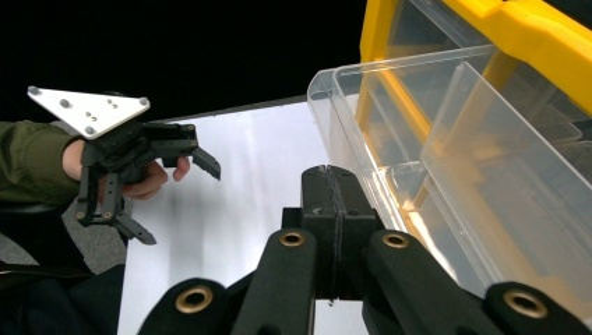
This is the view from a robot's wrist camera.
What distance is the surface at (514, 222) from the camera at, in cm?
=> 14.0 cm
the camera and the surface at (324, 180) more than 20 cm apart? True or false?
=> False
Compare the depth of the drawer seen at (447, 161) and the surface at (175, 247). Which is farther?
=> The surface at (175, 247)
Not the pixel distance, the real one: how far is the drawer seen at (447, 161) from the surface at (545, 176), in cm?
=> 6.2 cm
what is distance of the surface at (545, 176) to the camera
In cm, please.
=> 11.4 cm
